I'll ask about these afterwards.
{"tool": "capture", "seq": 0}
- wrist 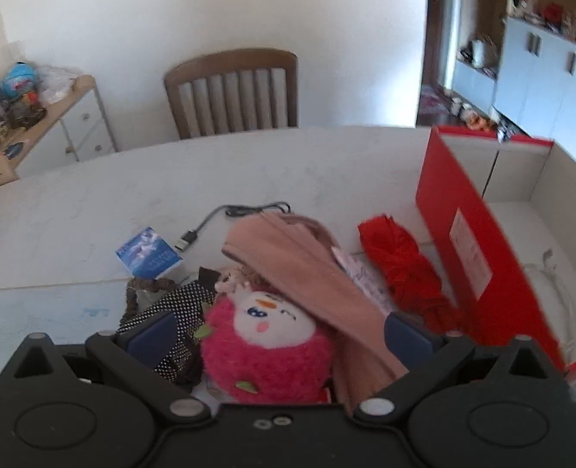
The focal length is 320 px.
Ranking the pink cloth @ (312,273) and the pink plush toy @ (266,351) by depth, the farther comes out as the pink cloth.
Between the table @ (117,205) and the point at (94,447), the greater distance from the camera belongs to the table @ (117,205).
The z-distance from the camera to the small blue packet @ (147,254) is 31 cm.
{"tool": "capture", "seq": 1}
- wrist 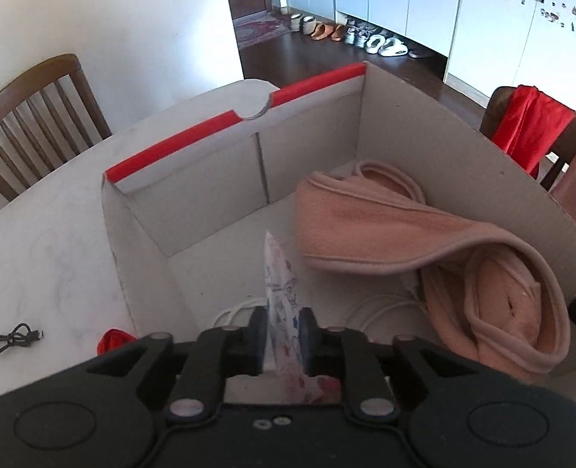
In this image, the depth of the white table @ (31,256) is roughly 27 cm.
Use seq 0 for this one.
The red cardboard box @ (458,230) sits 27 cm from the camera.
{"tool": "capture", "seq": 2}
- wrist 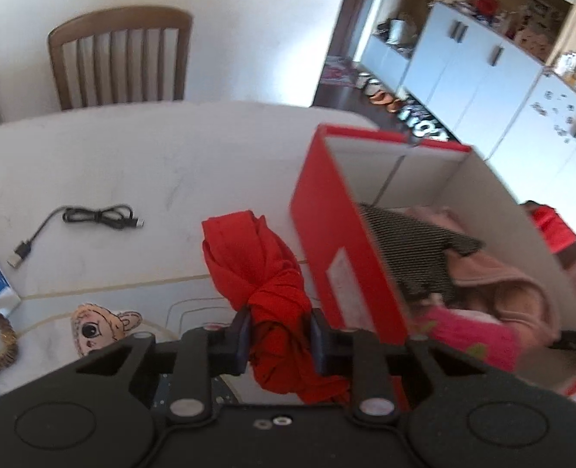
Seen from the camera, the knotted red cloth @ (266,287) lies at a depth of 14 cm.
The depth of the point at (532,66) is 122 cm.
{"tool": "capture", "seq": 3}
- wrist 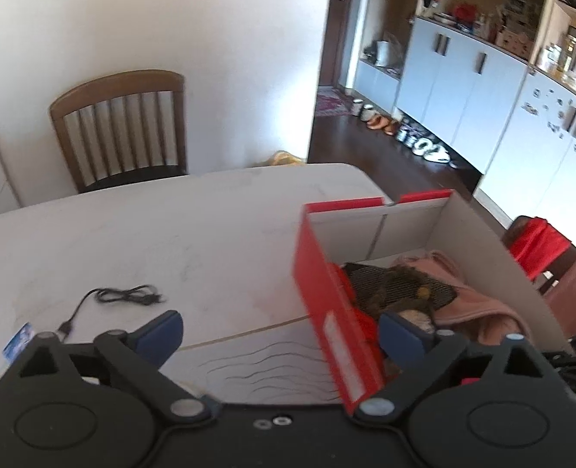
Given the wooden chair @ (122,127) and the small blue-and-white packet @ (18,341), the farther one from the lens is the wooden chair.
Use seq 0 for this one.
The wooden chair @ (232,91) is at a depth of 104 cm.
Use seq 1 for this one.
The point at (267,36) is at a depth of 211 cm.
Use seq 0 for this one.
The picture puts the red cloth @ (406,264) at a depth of 27 cm.
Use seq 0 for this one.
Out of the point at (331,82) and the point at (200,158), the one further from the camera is the point at (331,82).
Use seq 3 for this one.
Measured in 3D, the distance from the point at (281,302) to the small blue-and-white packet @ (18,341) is 31 cm.
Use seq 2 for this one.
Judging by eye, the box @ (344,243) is 22 cm from the camera.
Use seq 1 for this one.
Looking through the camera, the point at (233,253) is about 25 cm away.
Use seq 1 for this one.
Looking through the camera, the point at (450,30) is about 135 cm away.
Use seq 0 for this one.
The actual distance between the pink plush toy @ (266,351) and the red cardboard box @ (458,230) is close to 21 cm.
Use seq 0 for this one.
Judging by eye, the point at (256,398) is 17 cm from the camera.
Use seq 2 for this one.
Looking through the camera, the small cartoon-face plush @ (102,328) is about 19 cm away.
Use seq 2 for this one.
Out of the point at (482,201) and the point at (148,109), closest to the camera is the point at (482,201).
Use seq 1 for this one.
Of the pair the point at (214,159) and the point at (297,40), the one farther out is the point at (297,40).
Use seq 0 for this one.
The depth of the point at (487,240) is 22 cm.
